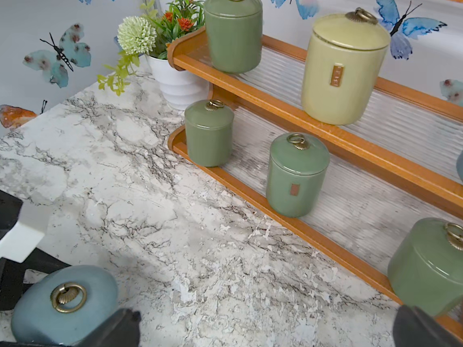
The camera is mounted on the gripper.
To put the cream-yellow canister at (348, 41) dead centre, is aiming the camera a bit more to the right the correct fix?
yes
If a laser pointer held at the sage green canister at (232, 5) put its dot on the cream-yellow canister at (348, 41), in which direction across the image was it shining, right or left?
right
